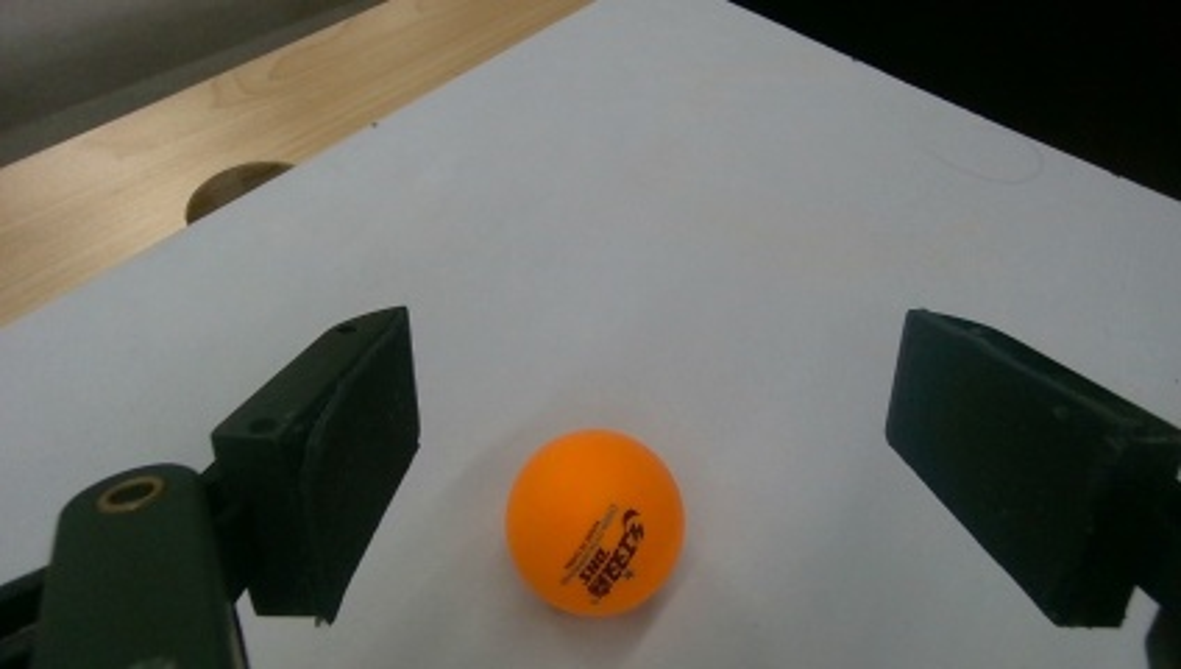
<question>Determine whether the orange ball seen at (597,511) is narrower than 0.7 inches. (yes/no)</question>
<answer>no</answer>
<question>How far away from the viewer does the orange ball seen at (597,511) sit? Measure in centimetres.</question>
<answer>Maybe 12.1 centimetres.</answer>
